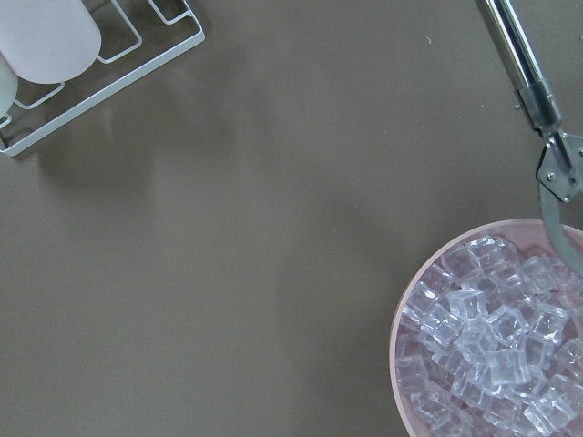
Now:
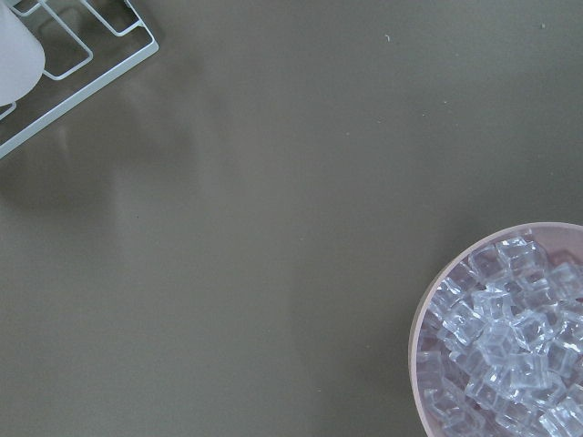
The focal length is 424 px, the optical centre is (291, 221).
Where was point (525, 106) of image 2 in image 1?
[560, 115]
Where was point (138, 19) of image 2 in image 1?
[188, 9]
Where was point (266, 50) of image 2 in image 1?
[309, 46]
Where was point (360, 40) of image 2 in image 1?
[401, 41]
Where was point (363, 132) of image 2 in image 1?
[400, 130]
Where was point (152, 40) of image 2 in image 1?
[200, 30]
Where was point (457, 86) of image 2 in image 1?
[494, 91]
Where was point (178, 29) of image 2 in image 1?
[225, 21]
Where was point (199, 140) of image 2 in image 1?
[239, 129]
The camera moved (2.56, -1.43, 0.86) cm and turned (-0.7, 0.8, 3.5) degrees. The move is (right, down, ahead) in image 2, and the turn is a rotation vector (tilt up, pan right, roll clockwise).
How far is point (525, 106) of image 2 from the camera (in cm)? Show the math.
Same point in image 1: (560, 115)
Lens distortion: small
Without the rotation = (560, 115) rotated by (0.7, -0.8, -3.5) degrees = (546, 94)
Shift in x = 546 − 525 = 21 px
Pixels from centre = 546 − 291 = 255 px
Depth = (focal length × move right − pixels from centre × move ahead) / shift = (424 × 2.56 − 255 × 0.86) / 21 = (1085.44 − 219.3) / 21 = 866.14 / 21 = 41.2 cm
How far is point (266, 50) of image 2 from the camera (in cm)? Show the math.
Same point in image 1: (309, 46)
Lens distortion: small
Without the rotation = (309, 46) rotated by (0.7, -0.8, -3.5) degrees = (292, 39)
Shift in x = 292 − 266 = 26 px
Pixels from centre = 292 − 291 = 1 px
Depth = (focal length × move right − pixels from centre × move ahead) / shift = (424 × 2.56 − 1 × 0.86) / 26 = (1085.44 − 0.86) / 26 = 1084.58 / 26 = 41.7 cm
